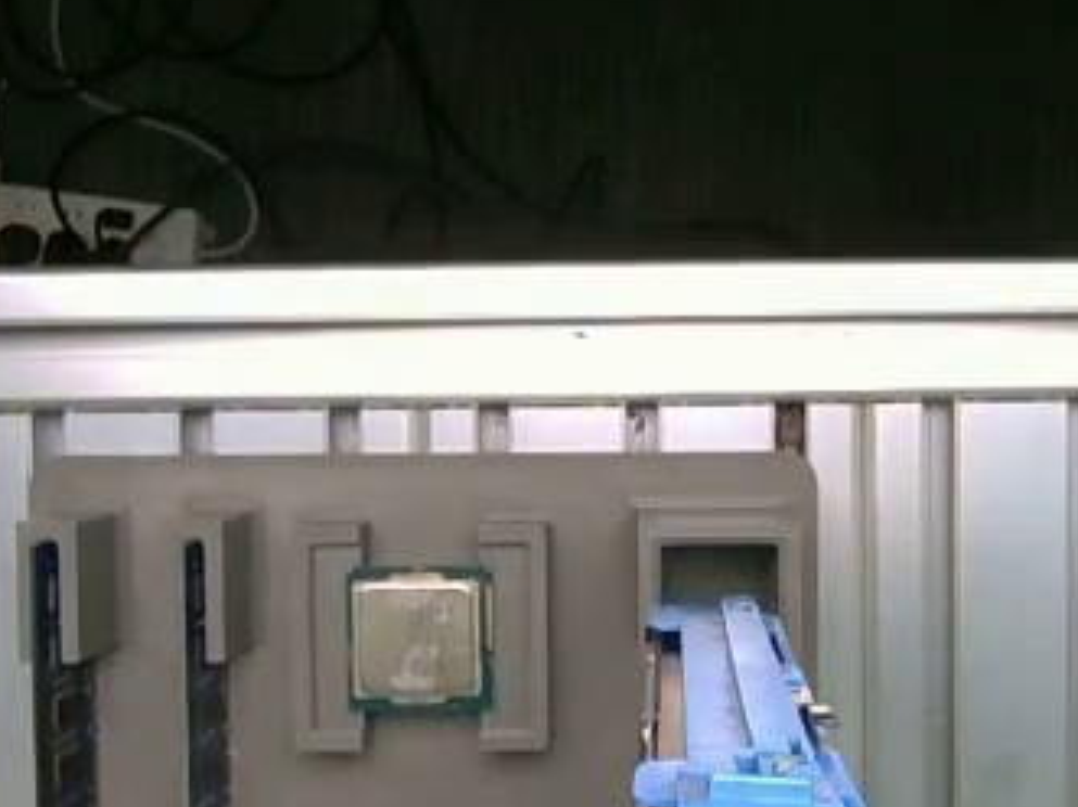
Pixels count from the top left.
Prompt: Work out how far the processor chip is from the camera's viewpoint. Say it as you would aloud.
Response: Thirty-three centimetres

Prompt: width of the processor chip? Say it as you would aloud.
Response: Three centimetres

